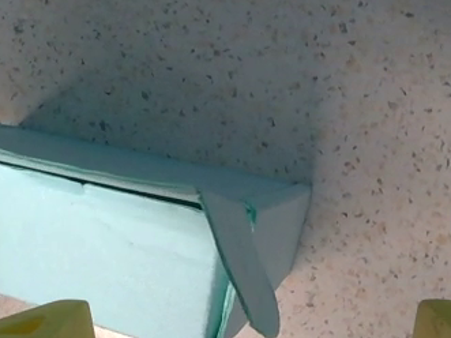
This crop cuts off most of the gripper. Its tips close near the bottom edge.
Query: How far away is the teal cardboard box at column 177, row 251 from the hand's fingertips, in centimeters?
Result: 5.0 cm
